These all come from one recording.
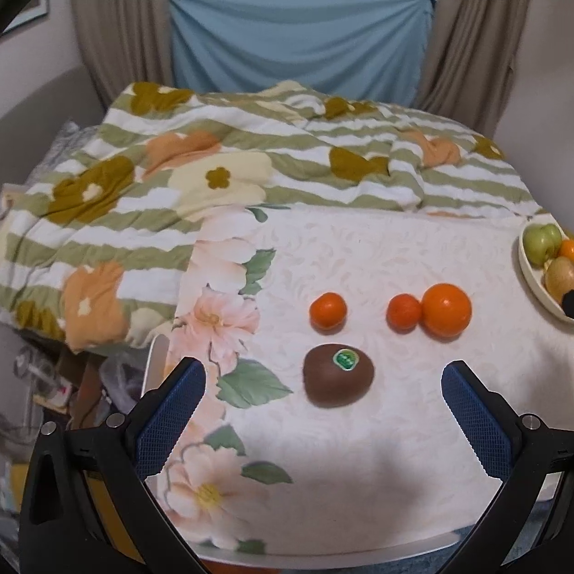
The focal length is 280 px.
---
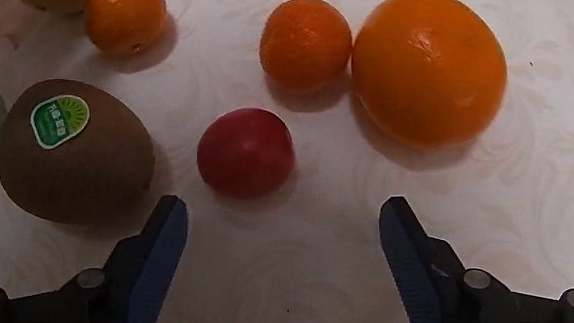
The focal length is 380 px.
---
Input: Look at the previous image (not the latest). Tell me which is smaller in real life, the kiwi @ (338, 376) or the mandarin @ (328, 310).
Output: mandarin
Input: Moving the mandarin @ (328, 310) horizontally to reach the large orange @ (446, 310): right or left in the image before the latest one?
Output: right
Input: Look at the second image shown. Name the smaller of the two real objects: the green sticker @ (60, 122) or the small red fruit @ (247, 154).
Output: green sticker
